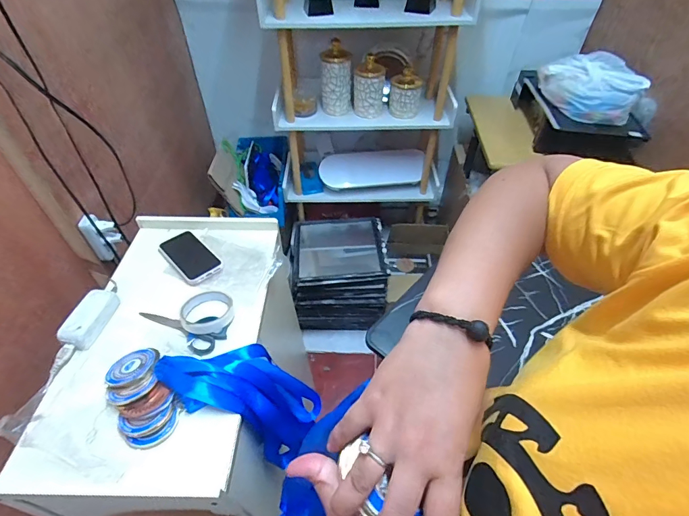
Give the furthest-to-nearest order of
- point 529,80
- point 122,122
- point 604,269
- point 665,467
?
point 529,80 → point 122,122 → point 604,269 → point 665,467

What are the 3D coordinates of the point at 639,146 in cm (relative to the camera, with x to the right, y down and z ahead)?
(88.3, -33.5, 116.0)

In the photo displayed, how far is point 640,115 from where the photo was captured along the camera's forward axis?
1.22 metres

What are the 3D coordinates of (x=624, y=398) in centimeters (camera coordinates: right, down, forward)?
(15.1, 7.6, 20.9)

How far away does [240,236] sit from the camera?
806mm

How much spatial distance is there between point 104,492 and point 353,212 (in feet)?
4.70

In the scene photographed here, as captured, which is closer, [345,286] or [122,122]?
[122,122]

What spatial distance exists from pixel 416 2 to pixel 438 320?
4.320 ft

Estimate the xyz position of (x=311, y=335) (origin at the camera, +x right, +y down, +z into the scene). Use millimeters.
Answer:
(-137, 316, 1583)

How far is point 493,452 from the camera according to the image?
0.823ft

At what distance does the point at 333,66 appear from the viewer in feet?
4.14

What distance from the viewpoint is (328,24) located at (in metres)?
1.19

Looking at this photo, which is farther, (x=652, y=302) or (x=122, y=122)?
(x=122, y=122)

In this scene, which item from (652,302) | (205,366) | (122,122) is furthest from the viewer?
(122,122)

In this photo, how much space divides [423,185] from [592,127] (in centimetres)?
62.4

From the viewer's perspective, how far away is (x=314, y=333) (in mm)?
1592

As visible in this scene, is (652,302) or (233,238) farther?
(233,238)

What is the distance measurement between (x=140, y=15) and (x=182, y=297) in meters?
0.88

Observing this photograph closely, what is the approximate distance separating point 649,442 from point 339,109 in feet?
4.35

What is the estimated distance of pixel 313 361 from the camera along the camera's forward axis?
1551 millimetres

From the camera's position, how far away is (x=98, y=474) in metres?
0.49

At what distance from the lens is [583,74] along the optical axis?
1.22 meters

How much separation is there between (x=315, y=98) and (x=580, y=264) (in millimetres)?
1180
